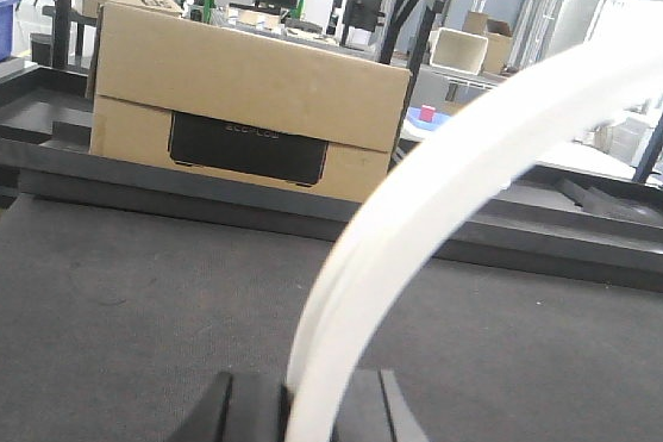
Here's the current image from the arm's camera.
estimated width of the cardboard box at (200, 99) (centimeters) ... 21.2
the cardboard box at (200, 99) range from camera (centimeters) ... 86.8
the cardboard box at (200, 99) length (centimeters) ... 45.4
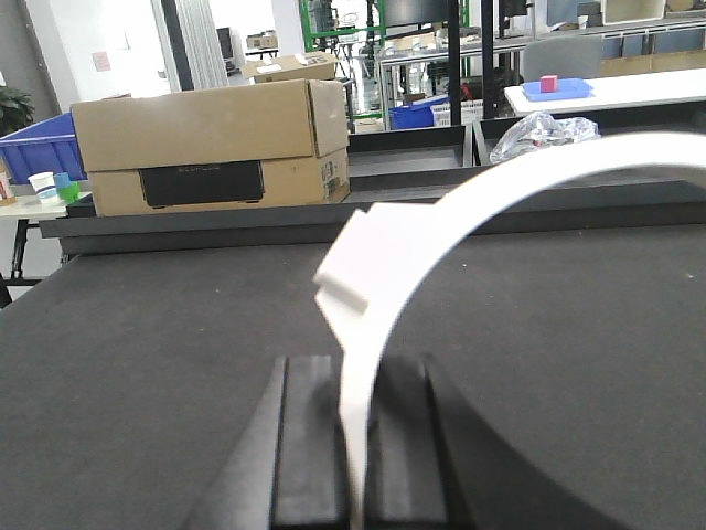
the blue bin at (45, 146) range from camera (centimeters) ... 166.6
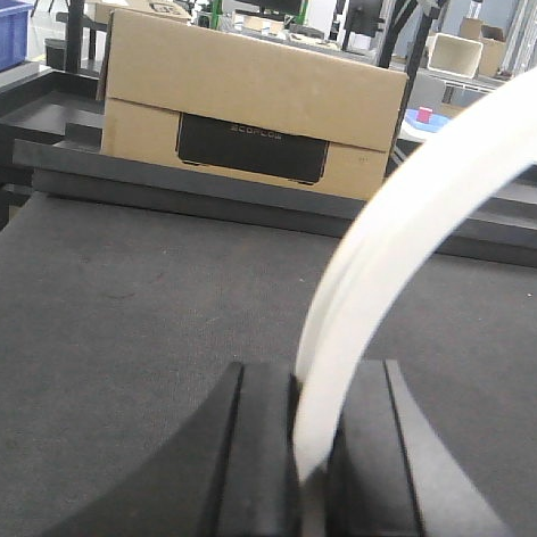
the cardboard box at (240, 107) range from camera (centimeters) ... 87.8
